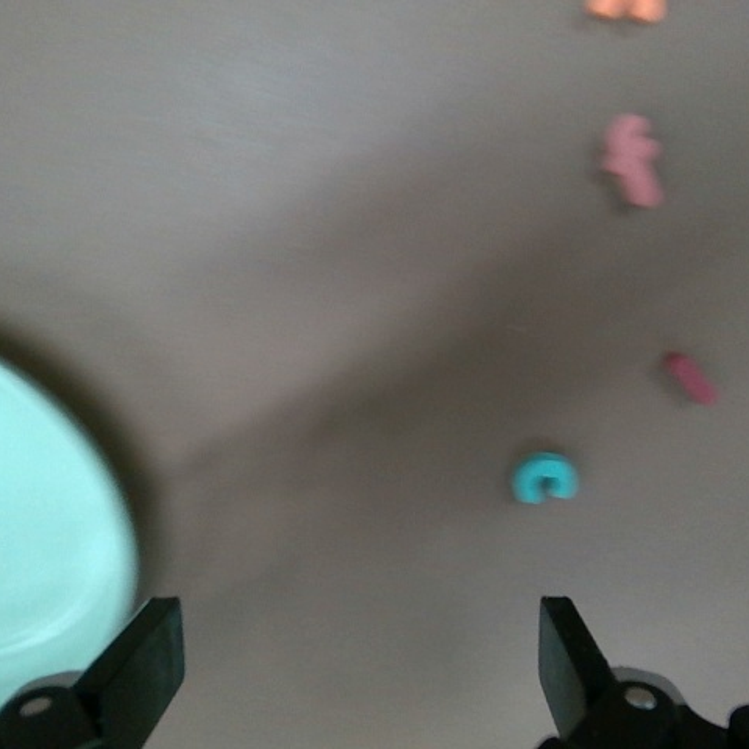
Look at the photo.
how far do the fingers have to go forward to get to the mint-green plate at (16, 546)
about 9.7 centimeters

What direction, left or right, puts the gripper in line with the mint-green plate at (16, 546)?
left

